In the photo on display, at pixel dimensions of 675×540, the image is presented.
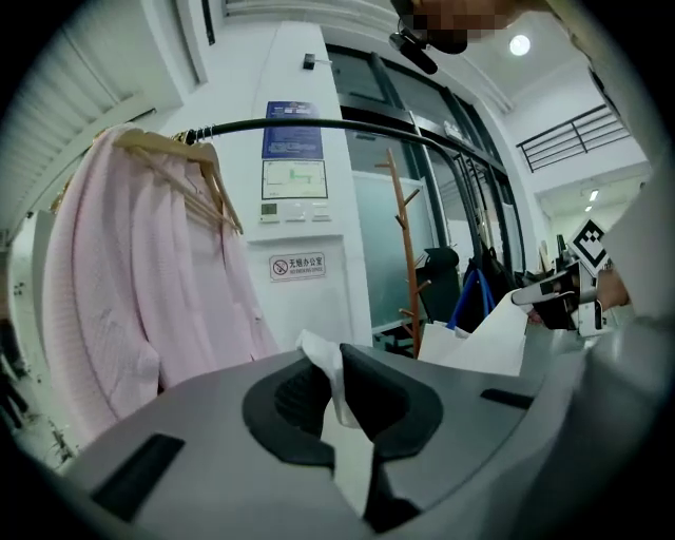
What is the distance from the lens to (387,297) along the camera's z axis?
1.181 m

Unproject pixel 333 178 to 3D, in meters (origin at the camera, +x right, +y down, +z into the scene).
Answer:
(-0.006, -0.432, 0.716)

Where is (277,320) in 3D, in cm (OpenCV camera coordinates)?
(-25.5, 23.5, 66.8)

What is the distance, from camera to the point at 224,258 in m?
0.352

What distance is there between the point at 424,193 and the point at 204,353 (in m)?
1.757

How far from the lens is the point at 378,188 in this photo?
1.203m

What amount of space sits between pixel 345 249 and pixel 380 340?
843mm

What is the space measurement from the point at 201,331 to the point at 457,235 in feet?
6.245

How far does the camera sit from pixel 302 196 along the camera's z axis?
0.674m

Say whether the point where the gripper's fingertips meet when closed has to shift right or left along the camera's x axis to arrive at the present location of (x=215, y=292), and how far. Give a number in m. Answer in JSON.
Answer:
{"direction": "left", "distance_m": 0.250}

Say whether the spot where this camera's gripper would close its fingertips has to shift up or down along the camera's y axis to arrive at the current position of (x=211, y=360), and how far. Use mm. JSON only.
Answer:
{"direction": "down", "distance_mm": 89}

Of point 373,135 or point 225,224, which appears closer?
point 225,224

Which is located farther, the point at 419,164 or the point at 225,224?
the point at 419,164

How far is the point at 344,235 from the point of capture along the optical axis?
72.8cm

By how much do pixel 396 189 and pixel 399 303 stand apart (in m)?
0.873

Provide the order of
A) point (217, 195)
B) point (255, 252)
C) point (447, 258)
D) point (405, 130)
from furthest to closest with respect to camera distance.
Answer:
point (405, 130) → point (447, 258) → point (255, 252) → point (217, 195)

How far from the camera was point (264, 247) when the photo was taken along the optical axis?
25.95 inches

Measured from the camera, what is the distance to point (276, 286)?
67.6 centimetres

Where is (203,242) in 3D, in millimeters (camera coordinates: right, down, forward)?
(-255, -49, 255)

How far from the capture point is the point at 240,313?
379 mm

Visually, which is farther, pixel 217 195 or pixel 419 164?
pixel 419 164

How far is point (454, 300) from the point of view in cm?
110.6

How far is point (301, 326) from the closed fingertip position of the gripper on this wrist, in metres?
0.641

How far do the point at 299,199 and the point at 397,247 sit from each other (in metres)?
0.867

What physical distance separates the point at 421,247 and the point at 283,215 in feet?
3.818

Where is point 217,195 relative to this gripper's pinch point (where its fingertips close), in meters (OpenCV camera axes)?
(-0.303, -0.235, 0.218)

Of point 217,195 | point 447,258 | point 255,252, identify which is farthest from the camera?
point 447,258
